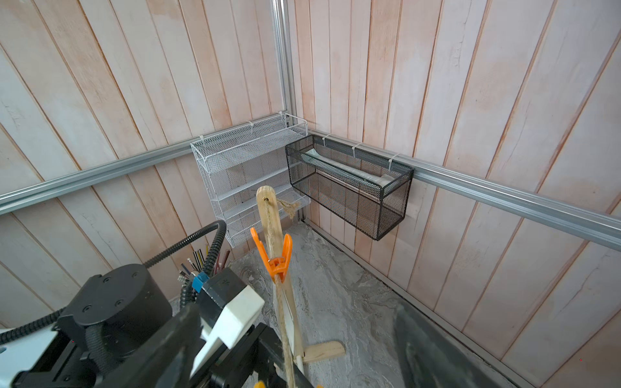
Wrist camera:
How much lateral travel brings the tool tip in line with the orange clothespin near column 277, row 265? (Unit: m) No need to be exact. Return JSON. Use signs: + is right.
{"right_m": -0.02}

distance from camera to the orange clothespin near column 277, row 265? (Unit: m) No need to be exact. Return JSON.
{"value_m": 0.21}

